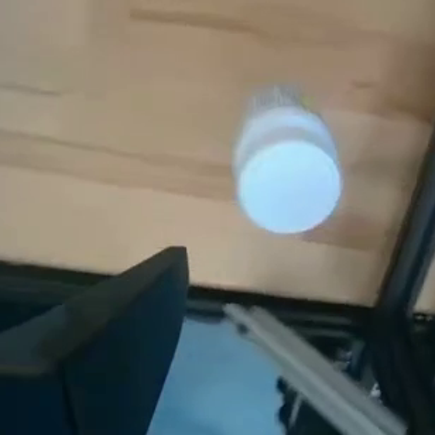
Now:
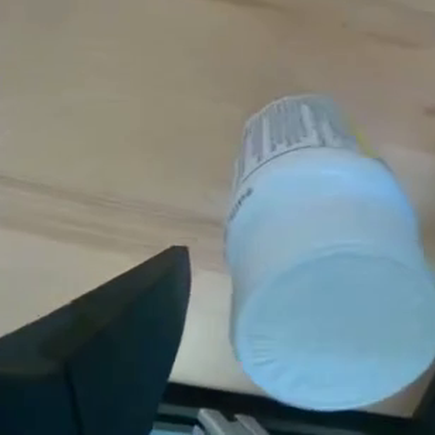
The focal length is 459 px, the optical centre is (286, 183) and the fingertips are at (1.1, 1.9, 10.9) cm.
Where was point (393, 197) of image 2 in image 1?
[322, 132]
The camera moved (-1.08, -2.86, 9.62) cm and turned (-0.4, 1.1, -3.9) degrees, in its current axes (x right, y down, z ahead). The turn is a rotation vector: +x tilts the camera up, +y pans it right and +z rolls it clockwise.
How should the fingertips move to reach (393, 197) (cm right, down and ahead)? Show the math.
Same point in image 1: (322, 132)
Lens distortion: small
With the camera's turn undone = (322, 132) rotated by (0.4, -1.1, 3.9) degrees = (317, 131)
Shift in x = 317 - 393 = -76 px
Pixels from centre = 317 - 286 = 31 px
Depth = (focal length · move right - pixels from centre · move ahead) / shift = (459 · (-1.08) - 31 · 9.62) / (-76) = (-495.72 - 298.22) / (-76) = -793.94 / (-76) = 10.4 cm
Right of the camera = (x - centre x) · depth / focal length = (393 - 286) · 10.4 / 459 = 2.4 cm
Down from the camera = (y - centre y) · depth / focal length = (197 - 183) · 10.4 / 459 = 0.3 cm
Offset = (right, down, depth) - fingertips = (2.4, 0.3, 10.4) - (1.1, 1.9, 10.9) = (1.3, -1.6, -0.5) cm
Is that point where the fingertips would close? maybe
